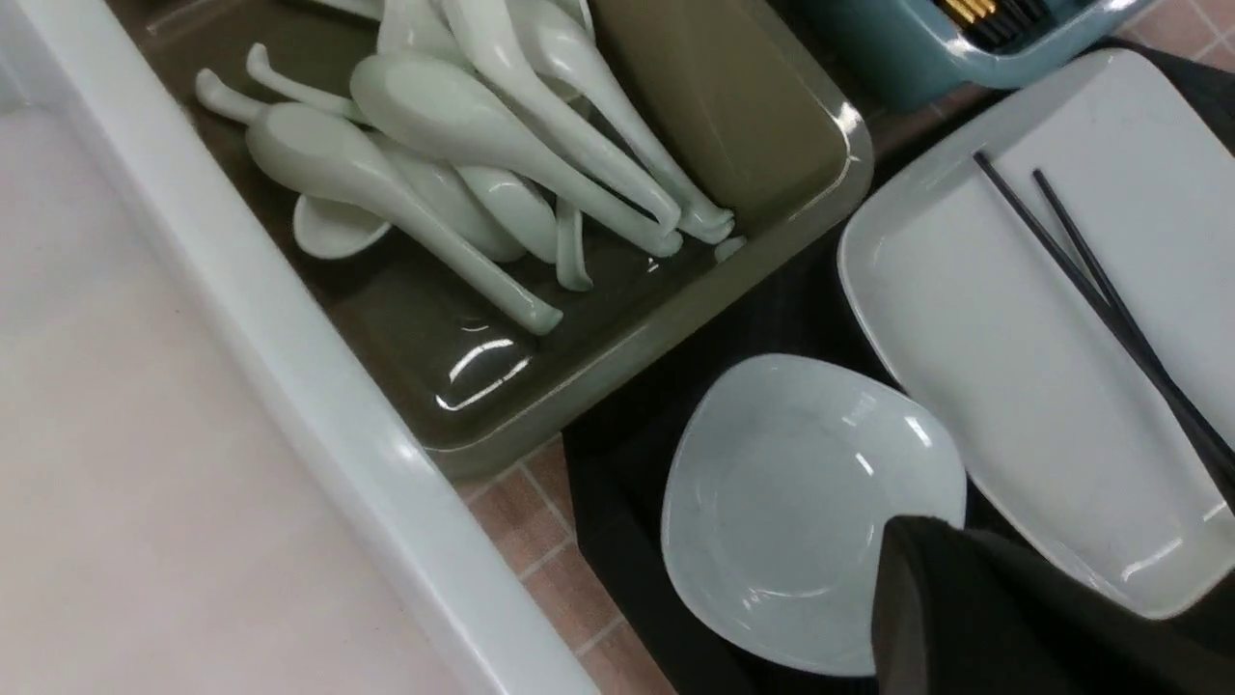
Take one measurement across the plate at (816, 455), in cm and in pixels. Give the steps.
Actual size ~ 12.9 cm
Opposite edges: (726, 638), (879, 384)
Apparent size = sqrt((879 - 726)**2 + (638 - 384)**2) = 297 px
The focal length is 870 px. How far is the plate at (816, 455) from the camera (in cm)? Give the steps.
Depth = focal length * actual size / apparent size = 870 * 12.9 / 297 = 37.8 cm
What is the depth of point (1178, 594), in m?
0.39
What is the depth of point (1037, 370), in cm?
42.1
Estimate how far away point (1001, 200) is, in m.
0.44
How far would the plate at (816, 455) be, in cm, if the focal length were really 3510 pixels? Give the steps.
Depth = focal length * actual size / apparent size = 3510 * 12.9 / 297 = 152.5 cm
